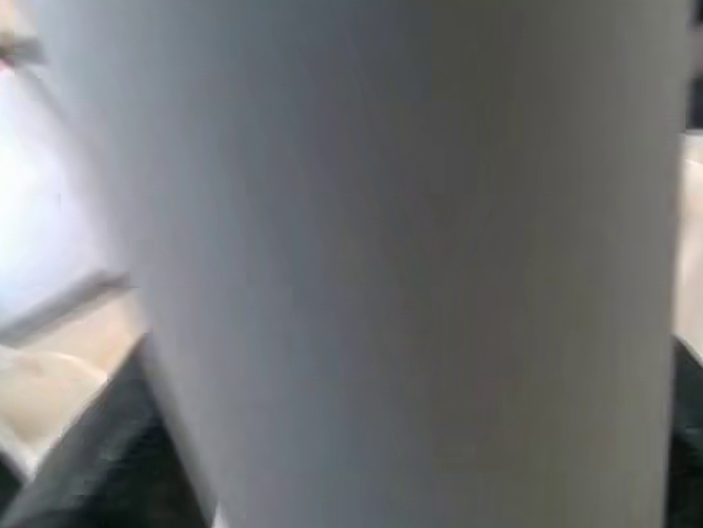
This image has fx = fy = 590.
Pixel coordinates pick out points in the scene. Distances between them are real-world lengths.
Tell me the distance between the spot at (106,437) and the spot at (563,308). Round it.
Just about 5 cm.
Please tell me the depth of the spot at (194,514) as seen from the camera. Round it.
It's roughly 7 cm from the lens.
How far does the camera sit from the spot at (101,450)? Round it.
Its depth is about 6 cm.
In three-dimensional space, how far apart are the spot at (488,318) and the spot at (194,514)? Round it.
My estimate is 4 cm.
Judging from the image, how far is the spot at (101,450) from the spot at (249,32)? Round it.
The distance is about 4 cm.
quick q: the spot at (563,308) under 11 cm from the cam?
Yep
